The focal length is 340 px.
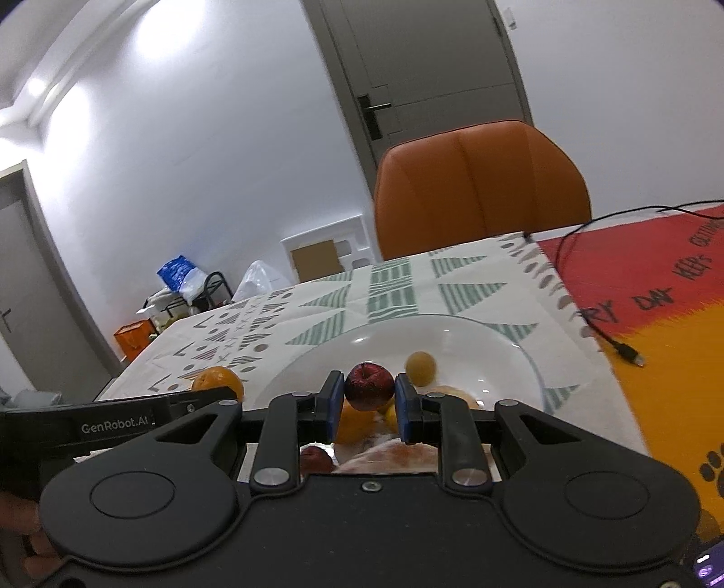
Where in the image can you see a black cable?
(602, 335)

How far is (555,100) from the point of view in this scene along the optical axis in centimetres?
103.9

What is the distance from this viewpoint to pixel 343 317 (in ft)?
1.284

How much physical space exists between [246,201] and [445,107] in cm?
113.2

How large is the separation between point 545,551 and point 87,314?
3.034 m

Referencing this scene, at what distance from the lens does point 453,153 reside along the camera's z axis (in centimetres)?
68.2

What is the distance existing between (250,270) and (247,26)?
1332mm

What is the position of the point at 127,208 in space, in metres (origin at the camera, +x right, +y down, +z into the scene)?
(-1.608, -0.596, 1.743)

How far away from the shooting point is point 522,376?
19.1 centimetres

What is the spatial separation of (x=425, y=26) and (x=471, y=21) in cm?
22.8

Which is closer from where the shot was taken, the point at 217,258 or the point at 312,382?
the point at 312,382

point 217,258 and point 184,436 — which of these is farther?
point 217,258

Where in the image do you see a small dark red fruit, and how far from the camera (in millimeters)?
[369,386], 125 millimeters

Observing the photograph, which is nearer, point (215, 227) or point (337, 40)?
point (337, 40)

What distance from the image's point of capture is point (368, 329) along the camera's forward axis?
11.48 inches

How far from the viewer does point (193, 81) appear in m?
1.365

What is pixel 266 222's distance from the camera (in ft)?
5.708

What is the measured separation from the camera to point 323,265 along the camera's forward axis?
1.760m

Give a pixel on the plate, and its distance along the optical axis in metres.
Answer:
(453,335), 0.254 metres

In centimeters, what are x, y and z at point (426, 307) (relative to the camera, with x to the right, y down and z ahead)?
(5.8, 1.0, 35.6)
